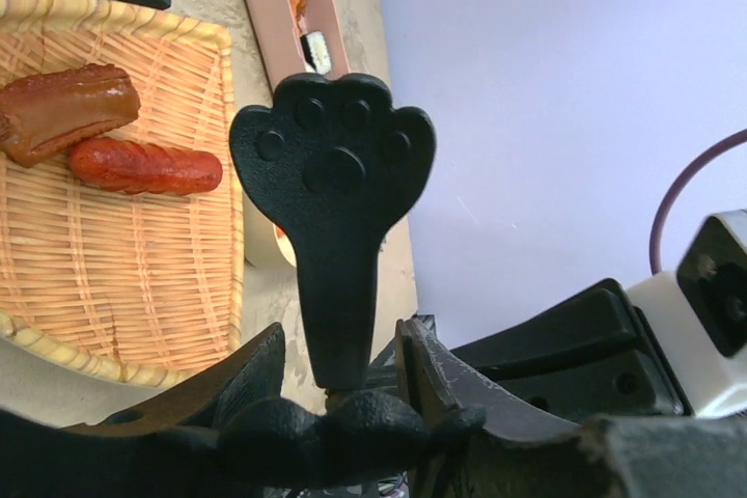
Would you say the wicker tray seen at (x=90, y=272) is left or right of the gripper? Easy: left.
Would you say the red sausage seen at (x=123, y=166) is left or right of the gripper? Easy: left.
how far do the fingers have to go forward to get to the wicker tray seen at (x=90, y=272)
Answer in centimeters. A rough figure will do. That'd be 6 centimeters.
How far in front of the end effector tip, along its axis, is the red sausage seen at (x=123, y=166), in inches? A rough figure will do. The red sausage seen at (x=123, y=166): 4 inches.
